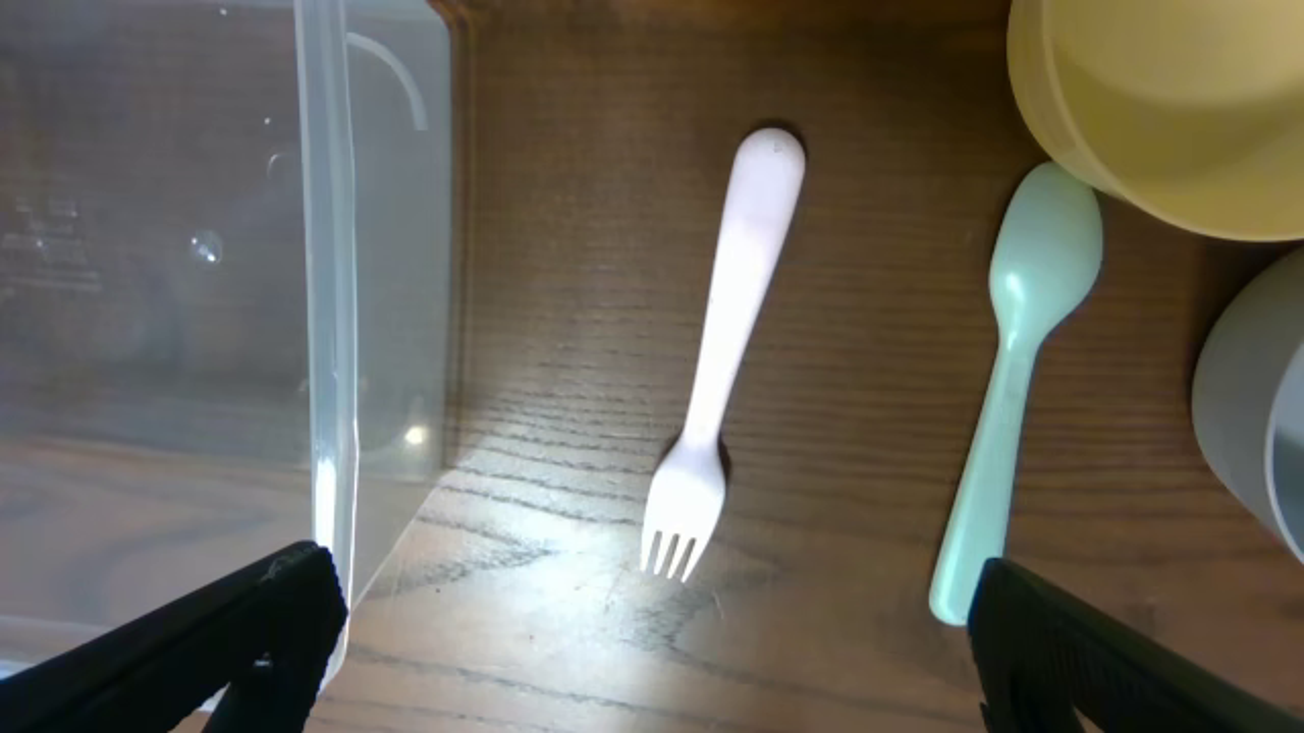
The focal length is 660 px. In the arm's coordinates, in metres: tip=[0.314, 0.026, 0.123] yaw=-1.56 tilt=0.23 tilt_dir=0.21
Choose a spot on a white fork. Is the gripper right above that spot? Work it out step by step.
White fork: pixel (685, 497)
Where the gripper would land: (665, 386)
Gap right in the picture ~ 0.008 m
Gap up in the picture ~ -0.037 m
Picture right, in the arm's axes = (cos(yaw), sin(yaw)) = (cos(-1.56), sin(-1.56)) = (0.011, -1.000)
Picture up, in the arm's axes = (-sin(yaw), cos(yaw)) = (1.000, 0.011)
Move = gap right * picture right + gap up * picture up = 0.008 * (0.011, -1.000) + (-0.037) * (1.000, 0.011) = (-0.037, -0.008) m
New position = tip + move = (0.314, 0.026) + (-0.037, -0.008) = (0.277, 0.018) m
Length of the move = sqrt((-0.037)**2 + (-0.008)**2) = 0.038 m
Lined up (within 0.02 m)? 0.038 >= 0.02, so no
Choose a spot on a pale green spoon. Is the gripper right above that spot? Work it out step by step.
Pale green spoon: pixel (1048, 241)
Where the gripper would land: (665, 386)
Gap right in the picture ~ 0.117 m
Gap up in the picture ~ 0.051 m
Picture right, in the arm's axes = (cos(yaw), sin(yaw)) = (cos(-1.56), sin(-1.56)) = (0.011, -1.000)
Picture up, in the arm's axes = (-sin(yaw), cos(yaw)) = (1.000, 0.011)
Move = gap right * picture right + gap up * picture up = 0.117 * (0.011, -1.000) + 0.051 * (1.000, 0.011) = (0.052, -0.116) m
New position = tip + move = (0.314, 0.026) + (0.052, -0.116) = (0.366, -0.090) m
Length of the move = sqrt(0.052**2 + (-0.116)**2) = 0.127 m
Lined up (within 0.02 m)? 0.127 >= 0.02, so no
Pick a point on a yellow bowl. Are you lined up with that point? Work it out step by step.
Yellow bowl: pixel (1156, 82)
Where the gripper would land: (665, 386)
Gap right in the picture ~ 0.145 m
Gap up in the picture ~ 0.097 m
Picture right, in the arm's axes = (cos(yaw), sin(yaw)) = (cos(-1.56), sin(-1.56)) = (0.011, -1.000)
Picture up, in the arm's axes = (-sin(yaw), cos(yaw)) = (1.000, 0.011)
Move = gap right * picture right + gap up * picture up = 0.145 * (0.011, -1.000) + 0.097 * (1.000, 0.011) = (0.099, -0.144) m
New position = tip + move = (0.314, 0.026) + (0.099, -0.144) = (0.413, -0.118) m
Length of the move = sqrt(0.099**2 + (-0.144)**2) = 0.175 m
Lined up (within 0.02 m)? 0.175 >= 0.02, so no
